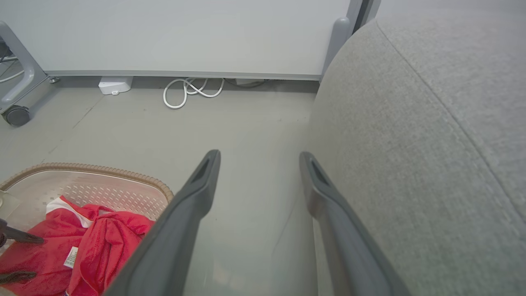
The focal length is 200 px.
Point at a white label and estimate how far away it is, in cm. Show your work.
Pixel: (72, 256)
Endpoints: (68, 266), (74, 246)
Apparent span = sqrt((74 - 68)**2 + (266 - 246)**2) = 21 px
Real span ~ 2.6 cm
Distance = focal length * real span / apparent span = 200 * 2.6 / 21 = 24.8 cm
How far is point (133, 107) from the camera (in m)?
0.633
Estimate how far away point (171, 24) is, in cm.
52.0
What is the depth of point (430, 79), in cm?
14.1
